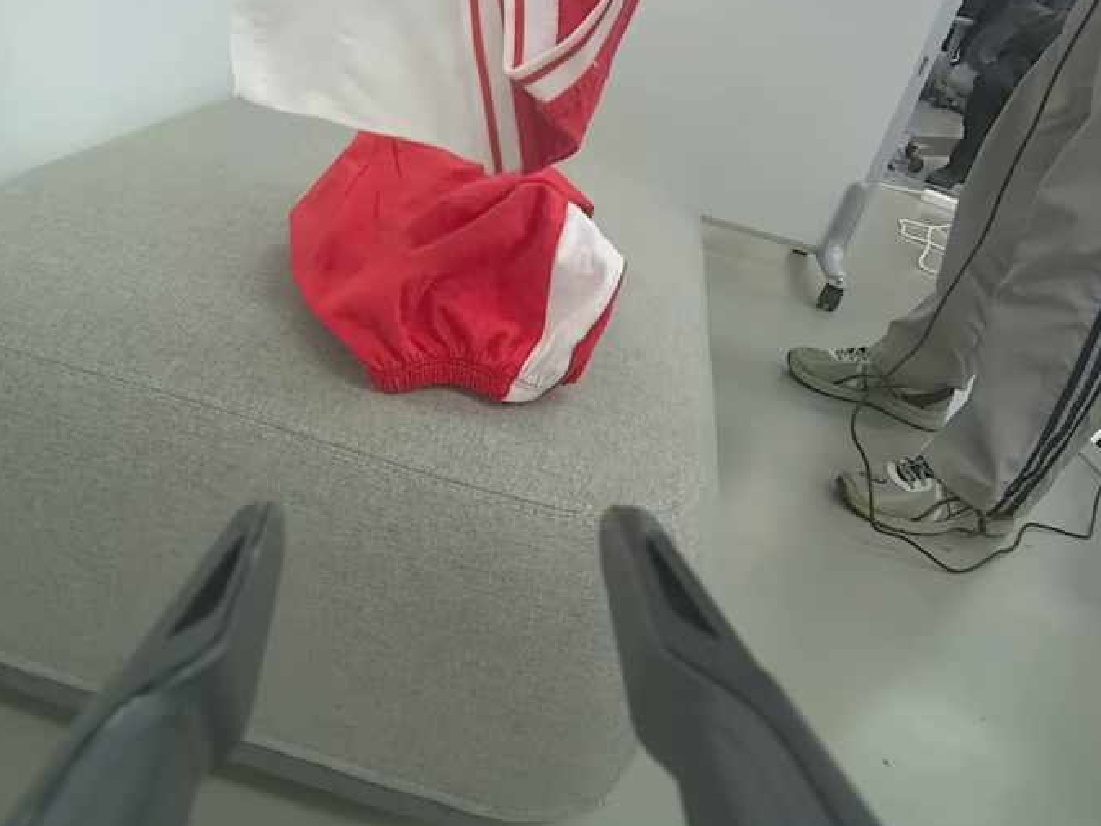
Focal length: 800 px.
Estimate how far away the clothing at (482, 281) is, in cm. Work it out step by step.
Real size ≈ 17.7 cm
Edge pixels: (290, 245), (614, 306)
Apparent size = √((614 - 290)² + (306 - 245)²) = 330 px
Distance = focal length × real size / apparent size = 800 × 17.7 / 330 = 42.9 cm
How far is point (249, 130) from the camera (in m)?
0.668
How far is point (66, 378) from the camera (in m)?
0.407
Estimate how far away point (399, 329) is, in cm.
39.5
